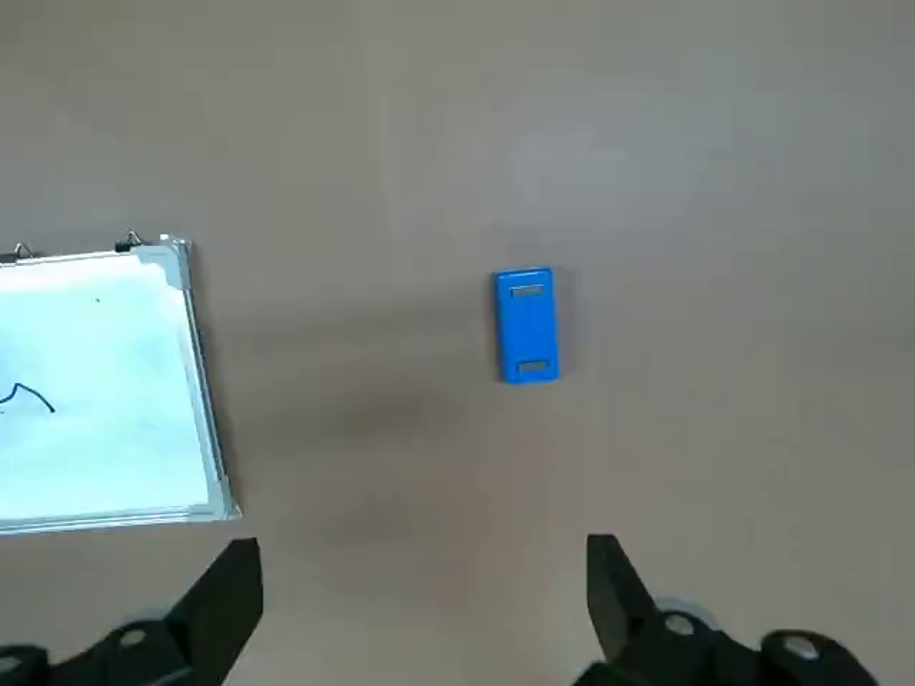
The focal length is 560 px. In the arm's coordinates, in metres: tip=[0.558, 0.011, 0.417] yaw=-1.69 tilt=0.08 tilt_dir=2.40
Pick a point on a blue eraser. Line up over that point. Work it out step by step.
Blue eraser: pixel (525, 300)
Going straight down, the gripper lands at: (470, 328)
Offset right in the picture ≈ 0.052 m
Offset up in the picture ≈ 0.030 m
Picture right, in the arm's axes = (cos(yaw), sin(yaw)) = (cos(-1.69), sin(-1.69)) = (-0.119, -0.993)
Picture up, in the arm's axes = (-sin(yaw), cos(yaw)) = (0.993, -0.119)
Move = offset right * picture right + offset up * picture up = 0.052 * (-0.119, -0.993) + 0.030 * (0.993, -0.119) = (0.024, -0.055) m
Goal = tip + move = (0.558, 0.011) + (0.024, -0.055) = (0.582, -0.044) m
Distance to move = sqrt(0.024^2 + (-0.055)^2) = 0.060 m
Lined up before the move (within 0.02 m)? 0.060 >= 0.02, so no
